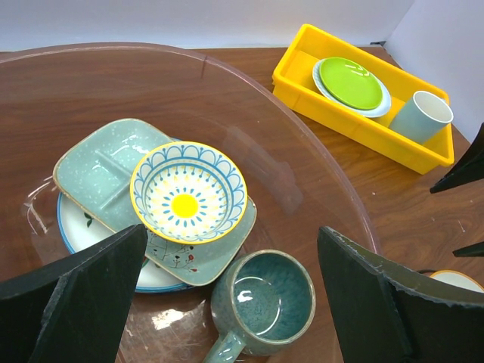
Which way along the image's horizontal axis does the teal mug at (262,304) need to go to meet the blue-rimmed plate at (81,231)? Select left or right.
A. right B. left
B. left
vertically in the picture, does the yellow tray at (295,87) go down or up to reach the teal mug?
A. up B. down
B. down
Direction to move the yellow tray at (295,87) so it's aligned with the gripper (right/left, image frame)?
A. left B. right
A. left
To place the blue-rimmed plate at (81,231) at the blue-and-yellow patterned bowl at (187,188), which direction across the image would it travel, left or right?
A. left B. right
B. right
Considering only the image's vertical axis, to reach the blue-rimmed plate at (81,231), which way does the yellow tray at (295,87) need to move?
A. up B. down
B. down
